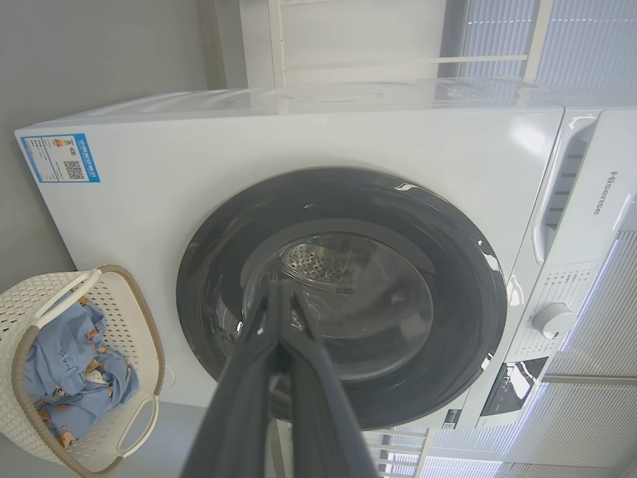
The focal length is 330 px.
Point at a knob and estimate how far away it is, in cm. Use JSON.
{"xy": [553, 320], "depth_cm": 45.7}
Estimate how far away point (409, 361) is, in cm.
52.4
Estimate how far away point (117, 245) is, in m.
0.503
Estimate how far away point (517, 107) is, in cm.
34.5
